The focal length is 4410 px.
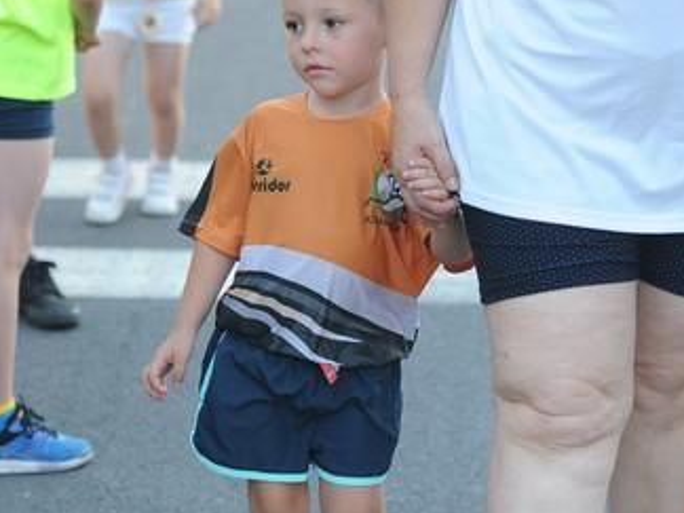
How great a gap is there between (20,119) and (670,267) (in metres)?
3.34

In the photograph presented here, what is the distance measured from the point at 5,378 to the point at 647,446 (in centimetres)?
291

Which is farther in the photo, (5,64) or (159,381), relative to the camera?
(5,64)

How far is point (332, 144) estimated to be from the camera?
722 cm

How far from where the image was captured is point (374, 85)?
7276mm

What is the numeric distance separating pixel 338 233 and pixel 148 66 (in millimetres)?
6485

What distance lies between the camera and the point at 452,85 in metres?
6.57

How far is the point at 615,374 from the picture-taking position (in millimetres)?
6500

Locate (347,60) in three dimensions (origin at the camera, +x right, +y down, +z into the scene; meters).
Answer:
(0.01, -0.32, 7.09)

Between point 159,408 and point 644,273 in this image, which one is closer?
point 644,273

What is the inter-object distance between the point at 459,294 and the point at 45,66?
2757mm

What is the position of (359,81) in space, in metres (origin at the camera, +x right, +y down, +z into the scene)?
(0.03, -0.29, 7.18)

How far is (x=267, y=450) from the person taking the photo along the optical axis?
23.8 feet

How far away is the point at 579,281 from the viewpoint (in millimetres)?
6408

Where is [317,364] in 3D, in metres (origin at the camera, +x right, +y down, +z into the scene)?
(-0.04, 0.18, 7.19)

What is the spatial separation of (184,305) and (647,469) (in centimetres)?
84

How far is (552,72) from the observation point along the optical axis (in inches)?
250

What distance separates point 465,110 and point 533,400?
438 mm

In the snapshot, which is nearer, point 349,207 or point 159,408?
point 349,207

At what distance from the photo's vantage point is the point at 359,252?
23.7ft

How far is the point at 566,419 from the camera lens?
647 cm
